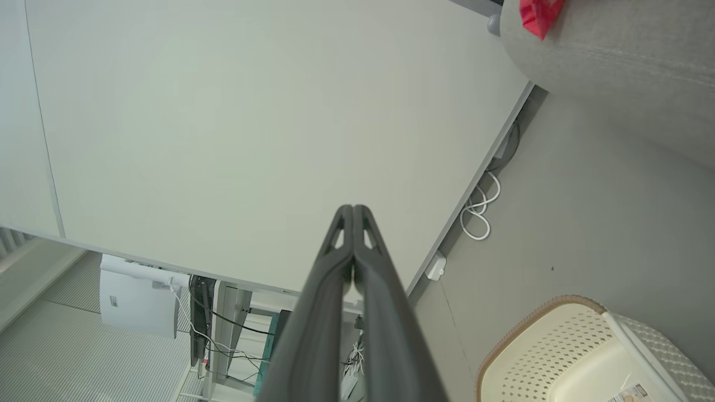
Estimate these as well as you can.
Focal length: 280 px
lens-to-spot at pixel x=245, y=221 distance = 83.2 cm
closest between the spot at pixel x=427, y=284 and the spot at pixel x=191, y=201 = The spot at pixel x=191, y=201
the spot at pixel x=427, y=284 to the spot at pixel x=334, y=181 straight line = 56.4 cm
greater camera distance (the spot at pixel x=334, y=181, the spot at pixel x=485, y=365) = The spot at pixel x=334, y=181
